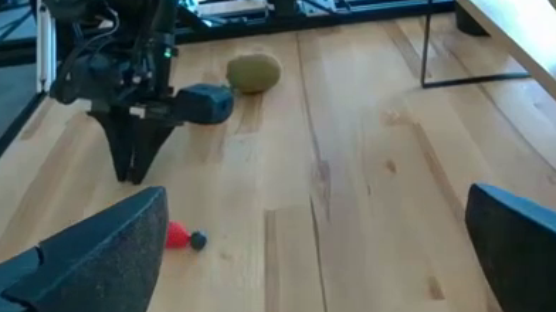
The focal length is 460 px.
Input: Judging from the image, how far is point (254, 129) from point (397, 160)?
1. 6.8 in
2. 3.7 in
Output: 1
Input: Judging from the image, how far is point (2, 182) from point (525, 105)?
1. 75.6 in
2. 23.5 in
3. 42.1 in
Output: 2
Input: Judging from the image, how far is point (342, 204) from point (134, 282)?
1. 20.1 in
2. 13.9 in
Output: 2
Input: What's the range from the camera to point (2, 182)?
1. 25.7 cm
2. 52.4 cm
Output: 2
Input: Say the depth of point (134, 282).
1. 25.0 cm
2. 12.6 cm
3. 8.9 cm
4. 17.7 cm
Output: 3
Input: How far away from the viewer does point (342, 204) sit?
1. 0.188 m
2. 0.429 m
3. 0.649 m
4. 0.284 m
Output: 2
